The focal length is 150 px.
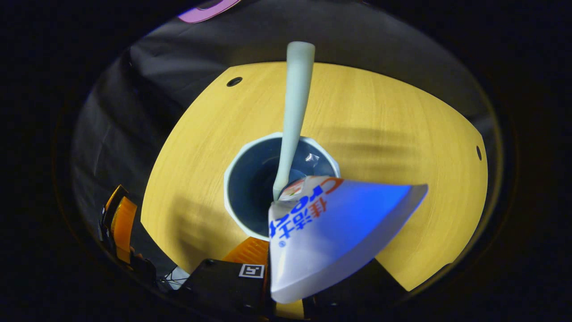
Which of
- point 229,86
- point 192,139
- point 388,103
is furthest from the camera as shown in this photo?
point 229,86

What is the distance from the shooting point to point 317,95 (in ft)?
0.794

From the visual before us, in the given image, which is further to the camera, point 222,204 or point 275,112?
point 275,112

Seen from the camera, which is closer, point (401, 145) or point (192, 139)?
point (401, 145)

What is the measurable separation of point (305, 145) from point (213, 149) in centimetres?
21.9

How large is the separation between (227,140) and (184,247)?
0.278 m

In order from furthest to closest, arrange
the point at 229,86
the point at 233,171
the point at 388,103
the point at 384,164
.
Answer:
the point at 229,86 → the point at 388,103 → the point at 384,164 → the point at 233,171

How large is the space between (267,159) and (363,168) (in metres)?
0.139

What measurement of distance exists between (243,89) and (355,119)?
27.2 centimetres

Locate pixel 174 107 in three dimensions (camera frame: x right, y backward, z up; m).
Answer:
(-0.625, -0.550, 0.364)

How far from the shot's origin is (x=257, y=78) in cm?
30.7

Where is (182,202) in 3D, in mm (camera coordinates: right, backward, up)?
(-216, -230, -90)

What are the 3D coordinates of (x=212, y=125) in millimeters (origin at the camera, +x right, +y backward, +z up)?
(-163, -277, 99)

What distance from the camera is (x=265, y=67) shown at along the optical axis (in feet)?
1.046

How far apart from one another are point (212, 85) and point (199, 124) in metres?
0.196

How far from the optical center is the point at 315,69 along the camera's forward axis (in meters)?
0.272

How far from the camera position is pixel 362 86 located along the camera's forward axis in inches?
8.98

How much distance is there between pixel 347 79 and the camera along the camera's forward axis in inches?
9.51

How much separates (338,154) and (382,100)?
17.1cm

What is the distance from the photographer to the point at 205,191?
0.743ft

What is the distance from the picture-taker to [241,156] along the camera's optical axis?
0.101 metres

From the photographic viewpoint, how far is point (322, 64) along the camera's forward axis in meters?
0.276

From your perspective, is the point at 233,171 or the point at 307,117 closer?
the point at 233,171
